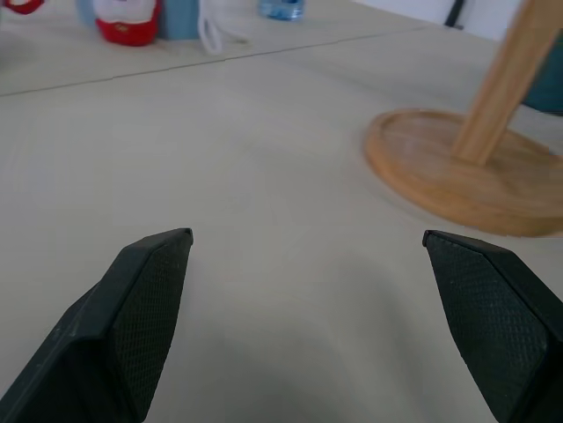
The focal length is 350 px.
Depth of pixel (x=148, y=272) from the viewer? 7.1 cm
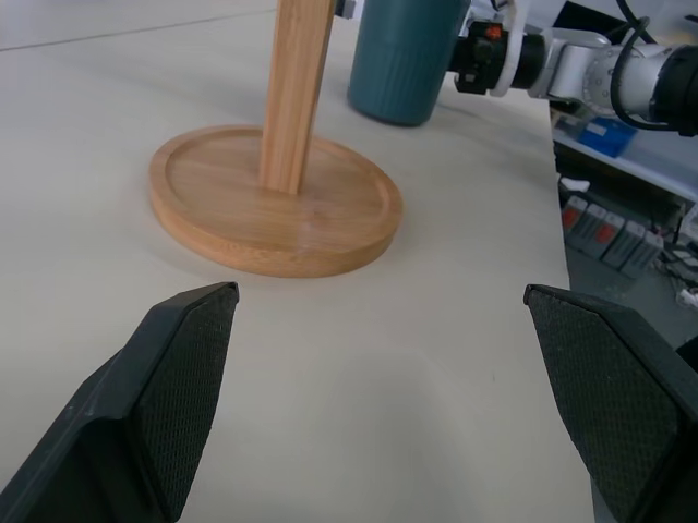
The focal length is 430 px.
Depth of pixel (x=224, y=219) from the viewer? 19.1 cm
